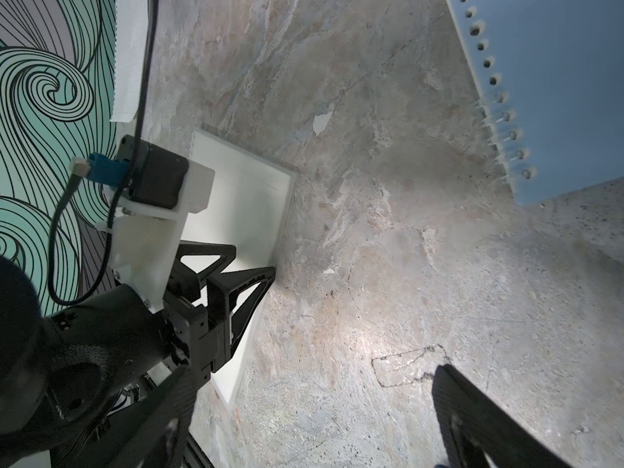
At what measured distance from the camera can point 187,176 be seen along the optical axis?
0.17 m

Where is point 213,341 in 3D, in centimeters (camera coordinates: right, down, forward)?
(-6.9, 7.0, 18.2)

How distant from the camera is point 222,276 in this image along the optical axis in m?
0.20

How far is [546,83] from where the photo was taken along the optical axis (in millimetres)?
128

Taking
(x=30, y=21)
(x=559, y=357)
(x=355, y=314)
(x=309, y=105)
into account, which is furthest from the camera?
(x=30, y=21)

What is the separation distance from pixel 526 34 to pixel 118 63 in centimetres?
65.4

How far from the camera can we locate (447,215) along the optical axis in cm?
15.7

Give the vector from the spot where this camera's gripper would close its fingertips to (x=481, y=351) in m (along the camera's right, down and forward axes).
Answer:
(0.095, 0.011, 0.053)

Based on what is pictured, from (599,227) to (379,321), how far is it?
0.12m

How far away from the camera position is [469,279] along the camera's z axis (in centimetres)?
15.1

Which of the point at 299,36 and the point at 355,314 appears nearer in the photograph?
the point at 355,314

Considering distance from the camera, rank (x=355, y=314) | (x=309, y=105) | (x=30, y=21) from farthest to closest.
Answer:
1. (x=30, y=21)
2. (x=309, y=105)
3. (x=355, y=314)

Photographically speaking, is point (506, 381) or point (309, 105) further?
point (309, 105)

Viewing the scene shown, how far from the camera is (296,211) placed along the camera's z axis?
22.9 centimetres

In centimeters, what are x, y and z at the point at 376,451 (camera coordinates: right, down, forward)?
(4.5, 14.5, 19.0)

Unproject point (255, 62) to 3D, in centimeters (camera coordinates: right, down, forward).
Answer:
(-5.7, -15.9, 25.8)

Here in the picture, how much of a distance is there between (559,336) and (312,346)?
6.13 inches

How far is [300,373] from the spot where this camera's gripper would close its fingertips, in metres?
0.15

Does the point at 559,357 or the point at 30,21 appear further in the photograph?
the point at 30,21

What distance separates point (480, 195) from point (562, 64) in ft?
0.21

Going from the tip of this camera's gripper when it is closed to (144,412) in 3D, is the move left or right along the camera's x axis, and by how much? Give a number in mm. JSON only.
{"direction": "left", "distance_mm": 45}

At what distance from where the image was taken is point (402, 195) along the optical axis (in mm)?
173

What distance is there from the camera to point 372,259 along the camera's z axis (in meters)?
0.19

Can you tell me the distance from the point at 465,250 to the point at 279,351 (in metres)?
0.18

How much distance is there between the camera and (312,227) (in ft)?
0.72

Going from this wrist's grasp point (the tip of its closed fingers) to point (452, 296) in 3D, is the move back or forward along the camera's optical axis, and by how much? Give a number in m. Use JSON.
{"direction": "forward", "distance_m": 0.061}

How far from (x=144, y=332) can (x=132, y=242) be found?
5.4cm
